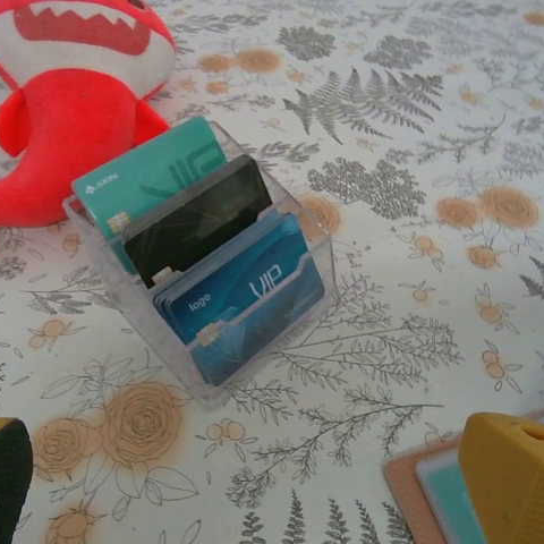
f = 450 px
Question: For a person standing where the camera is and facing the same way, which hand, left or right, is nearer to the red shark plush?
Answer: Left

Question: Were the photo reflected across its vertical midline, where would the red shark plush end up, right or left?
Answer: Right

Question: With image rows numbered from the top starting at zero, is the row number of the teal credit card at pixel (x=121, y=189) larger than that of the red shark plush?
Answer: Yes

